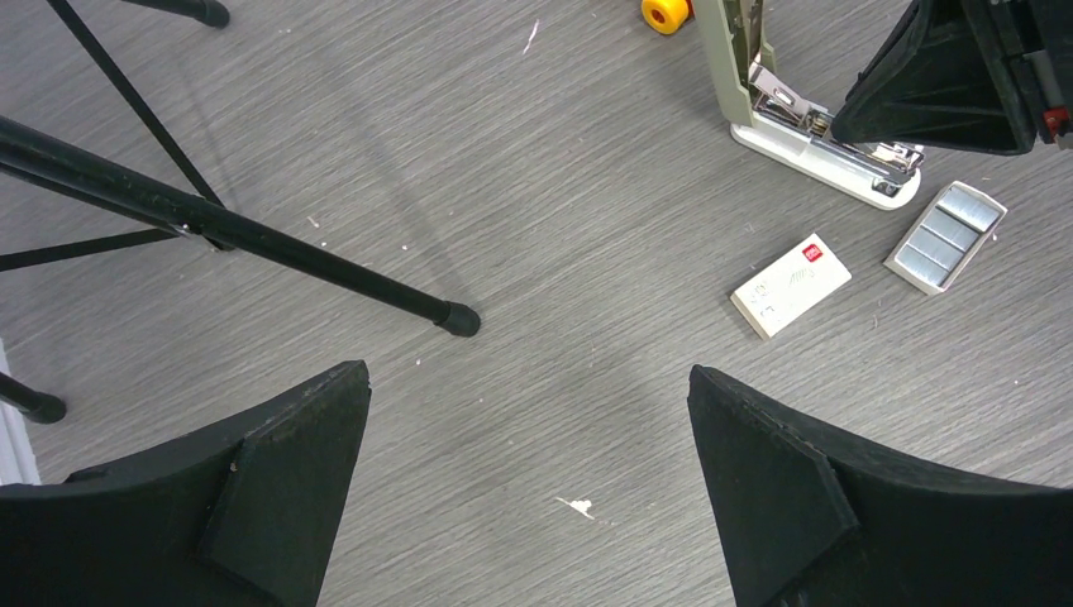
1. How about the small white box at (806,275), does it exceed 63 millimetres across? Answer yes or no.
no
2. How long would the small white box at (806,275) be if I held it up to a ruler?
about 57 millimetres
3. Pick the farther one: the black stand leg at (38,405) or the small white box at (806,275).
the black stand leg
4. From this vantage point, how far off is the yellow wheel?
about 329 millimetres
